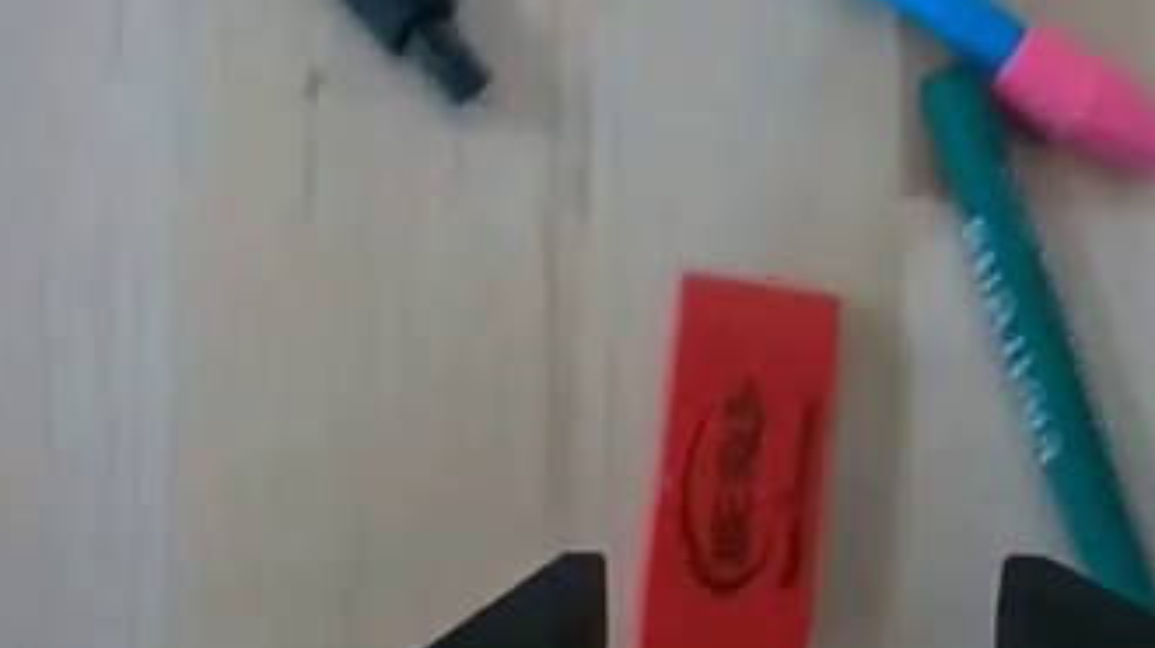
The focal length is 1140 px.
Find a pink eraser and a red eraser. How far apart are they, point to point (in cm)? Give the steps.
Pink eraser: pixel (1065, 89), depth ≈ 14.1 cm
Red eraser: pixel (729, 586), depth ≈ 13.6 cm
Difference in the image plane ≈ 7.4 cm
Depth difference = 14.1 - 13.6 = 0.5 cm
Total distance = sqrt(difference in the image plane^2 + depth difference^2) = sqrt(7.4^2 + 0.5^2) = 7.4 cm
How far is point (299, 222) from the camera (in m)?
0.135
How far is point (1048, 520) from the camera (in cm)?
14.5
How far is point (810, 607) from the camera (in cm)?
13.8
